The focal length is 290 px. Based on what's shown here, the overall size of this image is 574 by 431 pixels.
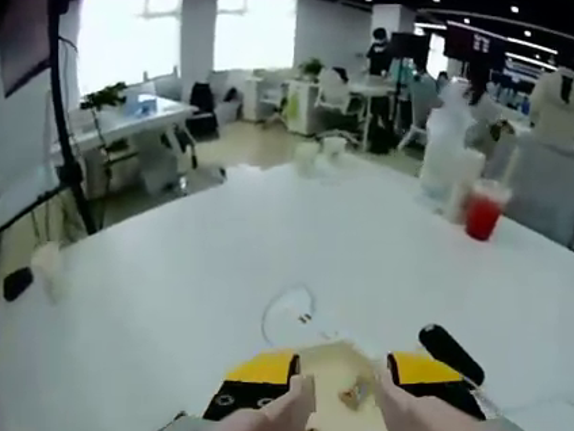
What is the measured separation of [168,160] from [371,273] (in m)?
2.451

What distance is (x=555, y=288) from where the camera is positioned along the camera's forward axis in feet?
1.228

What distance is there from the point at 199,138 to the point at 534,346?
2.318 metres

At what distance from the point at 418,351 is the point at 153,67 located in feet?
16.193

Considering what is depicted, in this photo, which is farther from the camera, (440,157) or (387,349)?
(440,157)

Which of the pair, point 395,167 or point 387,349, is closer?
point 387,349

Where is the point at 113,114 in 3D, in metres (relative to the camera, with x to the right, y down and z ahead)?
(-1.447, -0.791, 1.906)

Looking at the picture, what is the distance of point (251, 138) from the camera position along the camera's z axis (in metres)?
3.858

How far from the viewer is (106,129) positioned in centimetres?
167.3

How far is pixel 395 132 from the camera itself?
364.0 centimetres

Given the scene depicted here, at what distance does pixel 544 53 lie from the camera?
11.358ft

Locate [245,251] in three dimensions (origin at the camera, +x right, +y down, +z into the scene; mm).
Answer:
(-79, 67, 537)

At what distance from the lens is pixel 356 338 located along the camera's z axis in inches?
14.18

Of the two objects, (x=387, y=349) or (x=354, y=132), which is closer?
(x=387, y=349)

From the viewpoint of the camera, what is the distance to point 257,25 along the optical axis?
175.73 inches

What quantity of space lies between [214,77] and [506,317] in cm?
267.2

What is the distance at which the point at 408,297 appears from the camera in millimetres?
417

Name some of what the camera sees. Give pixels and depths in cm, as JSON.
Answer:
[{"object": "red drink", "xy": [483, 213], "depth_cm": 50.7}, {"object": "container", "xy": [343, 393], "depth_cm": 28.1}]
